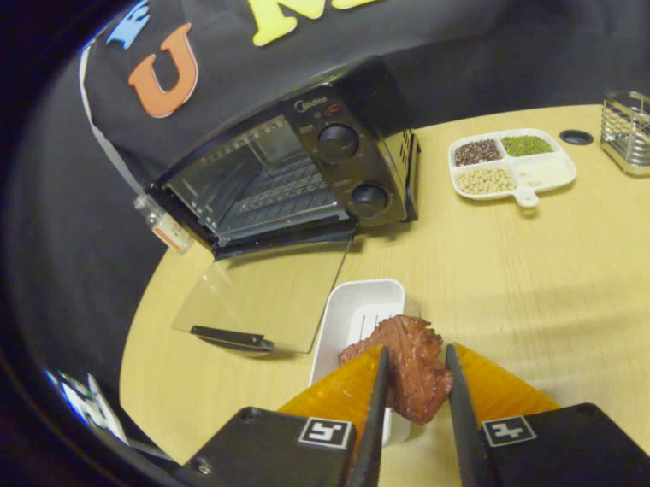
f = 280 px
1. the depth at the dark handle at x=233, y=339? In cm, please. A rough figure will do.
27cm
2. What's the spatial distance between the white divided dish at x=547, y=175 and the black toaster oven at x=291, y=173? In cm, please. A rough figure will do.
42cm
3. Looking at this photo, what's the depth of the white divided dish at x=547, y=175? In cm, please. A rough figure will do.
24cm
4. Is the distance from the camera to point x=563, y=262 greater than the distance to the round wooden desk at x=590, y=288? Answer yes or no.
yes
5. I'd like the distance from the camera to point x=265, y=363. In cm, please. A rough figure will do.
28cm
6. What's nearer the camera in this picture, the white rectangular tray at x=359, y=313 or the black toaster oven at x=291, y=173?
the white rectangular tray
